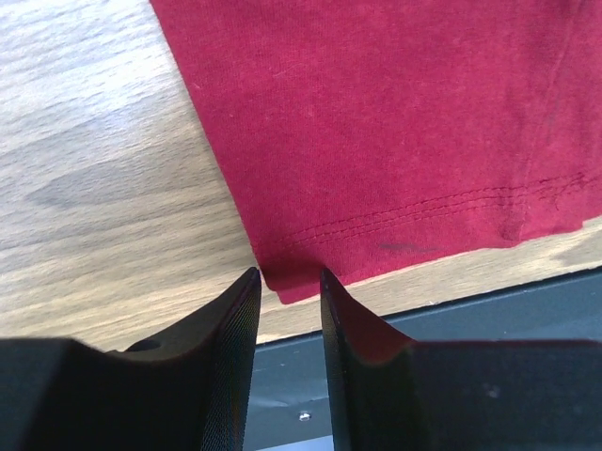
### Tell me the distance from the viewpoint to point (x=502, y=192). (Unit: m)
About 0.140 m.

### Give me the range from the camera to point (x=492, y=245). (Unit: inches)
It's 6.1 in away.

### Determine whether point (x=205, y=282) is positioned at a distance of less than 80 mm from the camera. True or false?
false

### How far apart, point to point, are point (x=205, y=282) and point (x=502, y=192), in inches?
Around 5.0 in.

